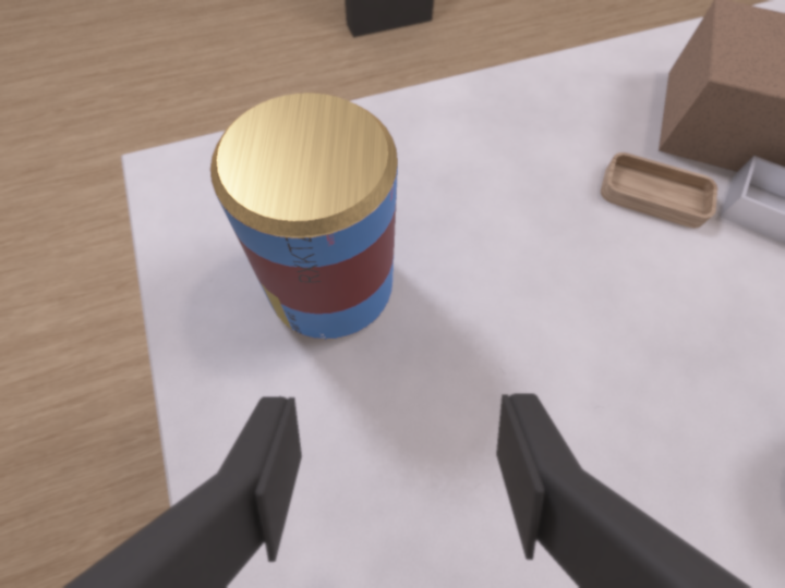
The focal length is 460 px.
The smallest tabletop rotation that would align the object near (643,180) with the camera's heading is 71 deg.
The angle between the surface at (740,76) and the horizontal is 0 deg.
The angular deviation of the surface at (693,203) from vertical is 90 deg.
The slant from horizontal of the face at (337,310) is 90 deg.
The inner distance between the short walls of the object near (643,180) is 6.4 cm.
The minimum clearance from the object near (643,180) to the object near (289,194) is 15.5 cm.
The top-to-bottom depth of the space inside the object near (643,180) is 0.9 cm.
